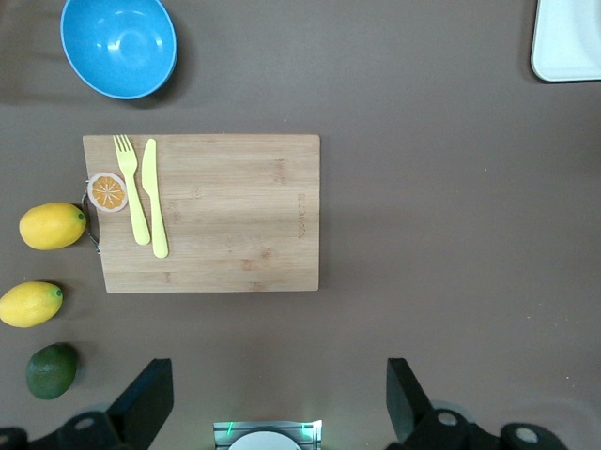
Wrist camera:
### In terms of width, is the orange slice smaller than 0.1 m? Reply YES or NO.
YES

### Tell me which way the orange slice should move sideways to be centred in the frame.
right

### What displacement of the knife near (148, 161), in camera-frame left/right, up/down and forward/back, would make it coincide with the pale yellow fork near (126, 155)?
left by 0.029 m / up by 0.008 m / back by 0.006 m

